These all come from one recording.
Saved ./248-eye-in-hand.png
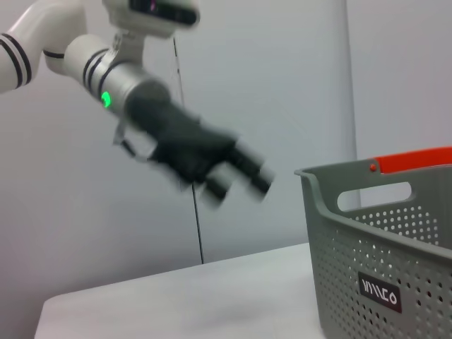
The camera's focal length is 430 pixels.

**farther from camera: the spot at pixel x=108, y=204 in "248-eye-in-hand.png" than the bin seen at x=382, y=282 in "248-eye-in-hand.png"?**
Yes.

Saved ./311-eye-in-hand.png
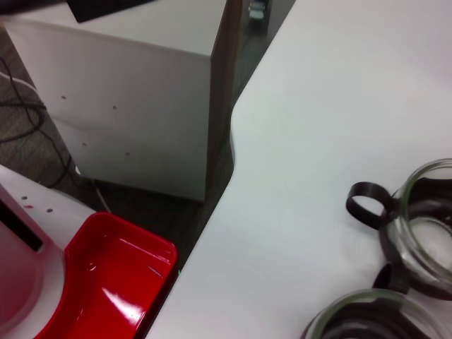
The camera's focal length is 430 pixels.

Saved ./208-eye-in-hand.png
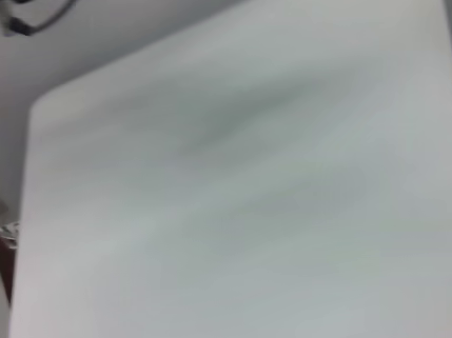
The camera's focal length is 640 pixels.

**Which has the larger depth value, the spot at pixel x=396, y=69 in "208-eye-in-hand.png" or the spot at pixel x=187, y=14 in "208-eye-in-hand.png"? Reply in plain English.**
As for the spot at pixel x=396, y=69 in "208-eye-in-hand.png" and the spot at pixel x=187, y=14 in "208-eye-in-hand.png", the farther away is the spot at pixel x=187, y=14 in "208-eye-in-hand.png".

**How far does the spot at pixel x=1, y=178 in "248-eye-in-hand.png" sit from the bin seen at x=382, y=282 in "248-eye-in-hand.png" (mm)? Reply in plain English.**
The bin seen at x=382, y=282 in "248-eye-in-hand.png" and the spot at pixel x=1, y=178 in "248-eye-in-hand.png" sit about 673 mm from each other.

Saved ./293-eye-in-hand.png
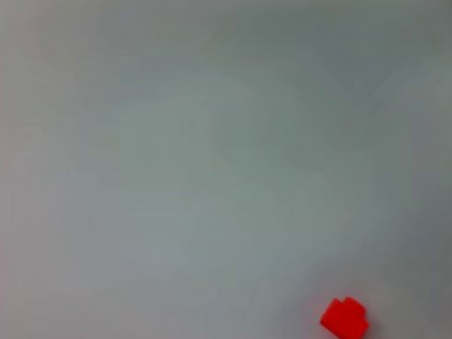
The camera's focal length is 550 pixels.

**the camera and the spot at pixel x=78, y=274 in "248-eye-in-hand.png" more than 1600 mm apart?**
No.

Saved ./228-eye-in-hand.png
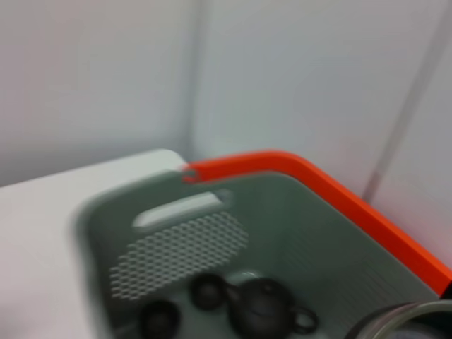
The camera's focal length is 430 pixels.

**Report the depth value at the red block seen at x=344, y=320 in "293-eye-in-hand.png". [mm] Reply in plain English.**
The depth of the red block seen at x=344, y=320 in "293-eye-in-hand.png" is 216 mm.

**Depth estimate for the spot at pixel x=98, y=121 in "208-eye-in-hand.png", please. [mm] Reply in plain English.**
Measured from the camera, the spot at pixel x=98, y=121 in "208-eye-in-hand.png" is 616 mm away.

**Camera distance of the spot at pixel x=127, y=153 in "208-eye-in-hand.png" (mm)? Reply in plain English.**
Relative to the camera, the spot at pixel x=127, y=153 in "208-eye-in-hand.png" sits at a depth of 550 mm.

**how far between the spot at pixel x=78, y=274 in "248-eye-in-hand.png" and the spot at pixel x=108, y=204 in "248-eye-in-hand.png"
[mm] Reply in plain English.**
The 3D distance between the spot at pixel x=78, y=274 in "248-eye-in-hand.png" and the spot at pixel x=108, y=204 in "248-eye-in-hand.png" comes to 143 mm.

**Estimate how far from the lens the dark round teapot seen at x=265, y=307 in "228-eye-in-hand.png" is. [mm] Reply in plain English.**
Looking through the camera, the dark round teapot seen at x=265, y=307 in "228-eye-in-hand.png" is about 478 mm away.

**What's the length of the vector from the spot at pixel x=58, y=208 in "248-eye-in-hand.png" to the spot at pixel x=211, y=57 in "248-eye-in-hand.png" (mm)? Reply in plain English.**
The Euclidean distance from the spot at pixel x=58, y=208 in "248-eye-in-hand.png" to the spot at pixel x=211, y=57 in "248-eye-in-hand.png" measures 407 mm.

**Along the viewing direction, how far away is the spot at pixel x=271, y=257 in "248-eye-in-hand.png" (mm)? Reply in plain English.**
In camera coordinates, the spot at pixel x=271, y=257 in "248-eye-in-hand.png" has a depth of 803 mm.

